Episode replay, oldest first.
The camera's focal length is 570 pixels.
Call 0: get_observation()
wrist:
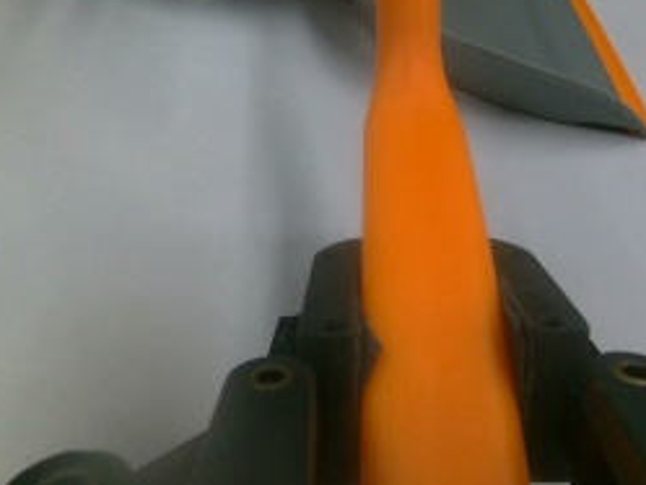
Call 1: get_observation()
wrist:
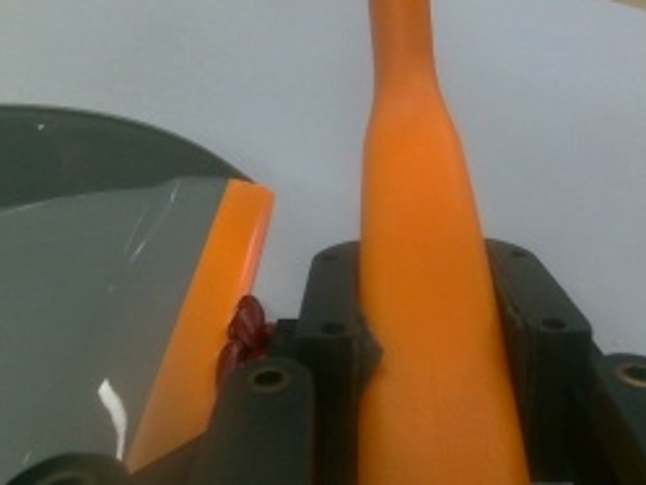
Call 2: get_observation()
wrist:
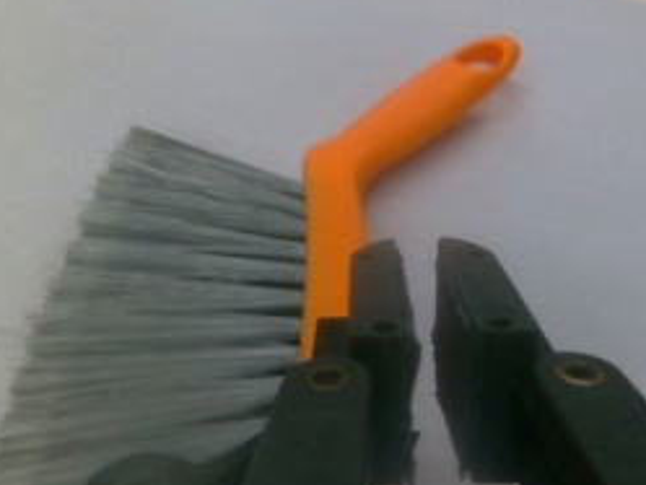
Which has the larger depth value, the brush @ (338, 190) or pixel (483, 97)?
pixel (483, 97)
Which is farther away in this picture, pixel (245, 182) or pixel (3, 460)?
pixel (245, 182)
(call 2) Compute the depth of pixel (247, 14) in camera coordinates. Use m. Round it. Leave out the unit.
0.26
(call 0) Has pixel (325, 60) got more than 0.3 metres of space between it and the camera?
No
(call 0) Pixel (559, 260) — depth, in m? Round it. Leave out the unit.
0.19
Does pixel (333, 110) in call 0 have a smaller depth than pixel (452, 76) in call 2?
No
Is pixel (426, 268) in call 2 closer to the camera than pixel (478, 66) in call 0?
Yes
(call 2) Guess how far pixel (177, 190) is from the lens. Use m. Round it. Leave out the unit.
0.18
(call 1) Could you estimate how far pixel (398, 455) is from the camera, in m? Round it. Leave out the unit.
0.07
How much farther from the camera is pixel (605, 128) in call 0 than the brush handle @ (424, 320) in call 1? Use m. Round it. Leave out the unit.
0.15
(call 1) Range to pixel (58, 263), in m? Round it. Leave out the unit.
0.18
